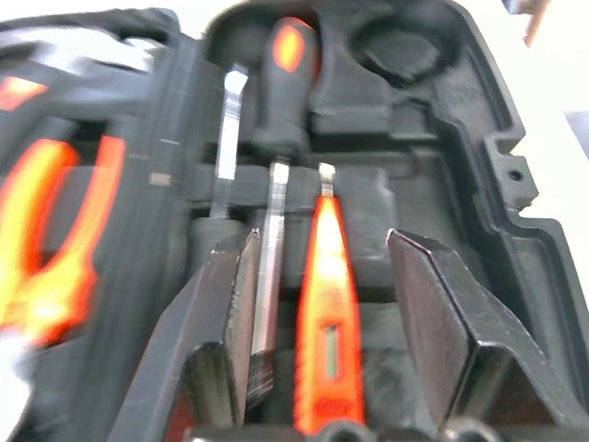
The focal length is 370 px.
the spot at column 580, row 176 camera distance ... 158 mm
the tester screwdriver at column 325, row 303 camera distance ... 115 mm
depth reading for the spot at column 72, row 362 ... 116 mm
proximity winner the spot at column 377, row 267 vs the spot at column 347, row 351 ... the spot at column 347, row 351
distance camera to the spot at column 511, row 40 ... 207 mm
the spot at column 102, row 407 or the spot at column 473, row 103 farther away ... the spot at column 473, row 103
